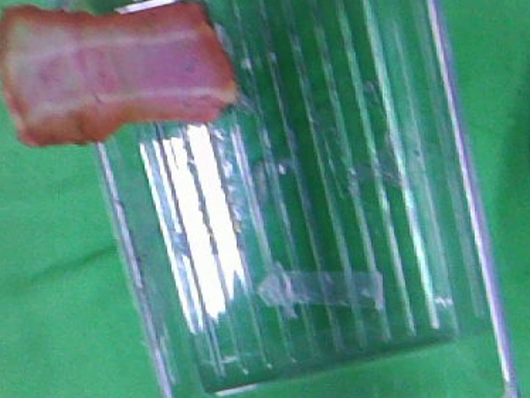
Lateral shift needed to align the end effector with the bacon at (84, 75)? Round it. 6 centimetres left
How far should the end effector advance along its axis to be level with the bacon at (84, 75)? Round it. 13 centimetres
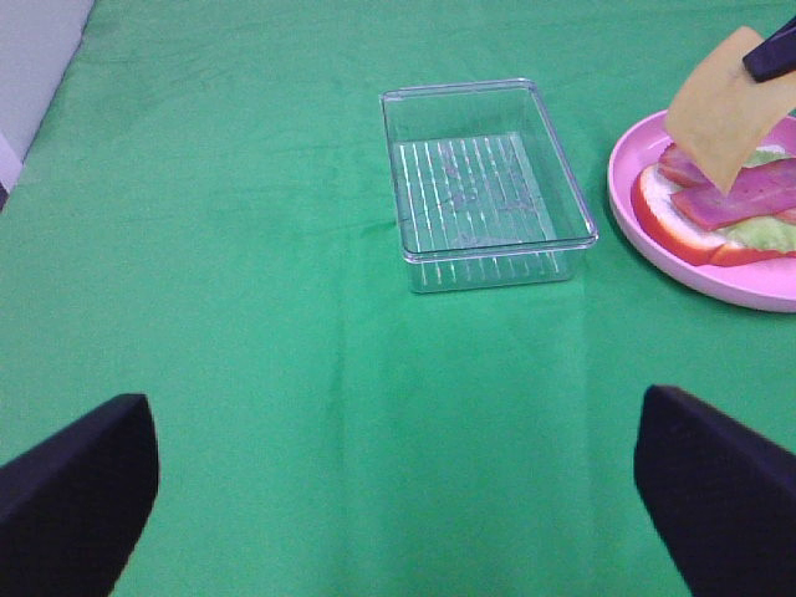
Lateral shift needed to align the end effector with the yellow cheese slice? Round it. 21 centimetres right
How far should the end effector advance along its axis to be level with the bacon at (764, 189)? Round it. 35 centimetres
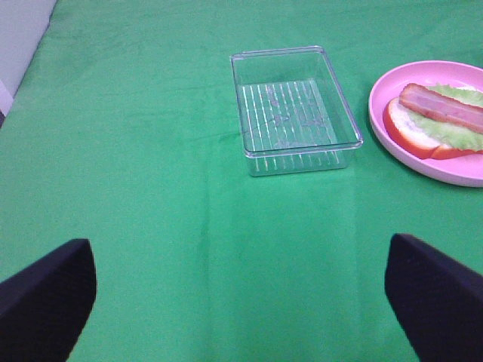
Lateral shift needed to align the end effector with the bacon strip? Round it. 25 centimetres right
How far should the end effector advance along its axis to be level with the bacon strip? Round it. 36 centimetres
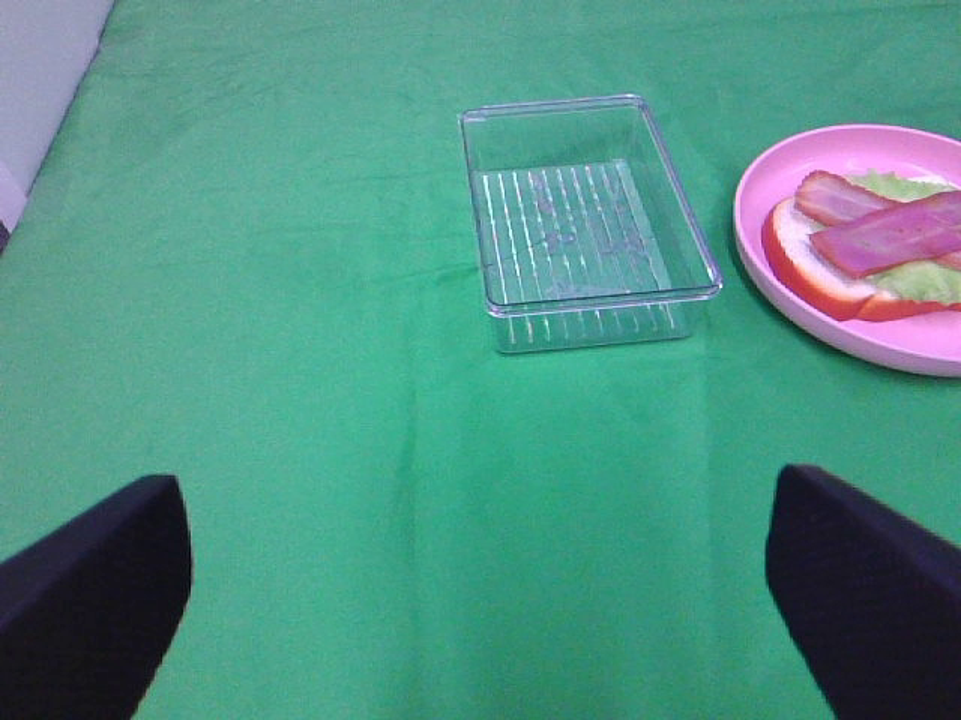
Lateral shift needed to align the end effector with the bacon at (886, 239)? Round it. 26 centimetres right
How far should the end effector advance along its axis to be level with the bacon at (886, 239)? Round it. 34 centimetres
